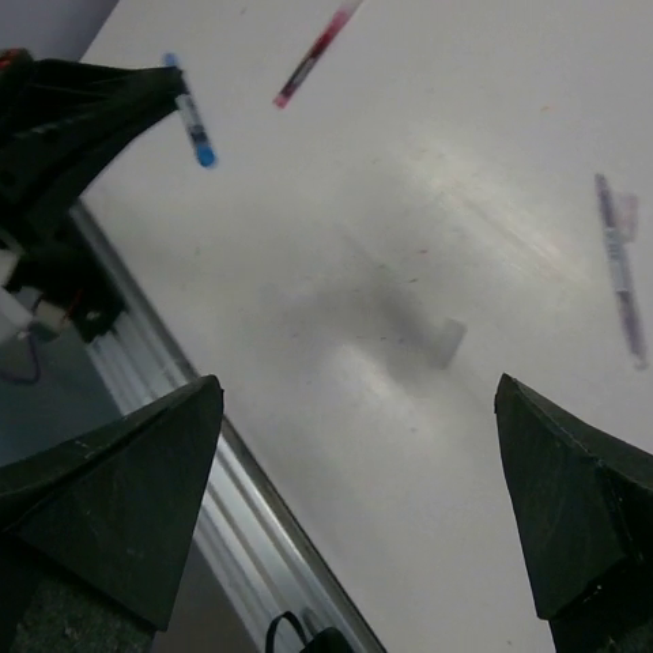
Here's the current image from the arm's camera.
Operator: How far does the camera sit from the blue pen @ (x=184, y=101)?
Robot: 33.6 centimeters.
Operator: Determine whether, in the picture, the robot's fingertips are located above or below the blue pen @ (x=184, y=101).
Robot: Below.
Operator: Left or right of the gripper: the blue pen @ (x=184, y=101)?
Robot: Left.
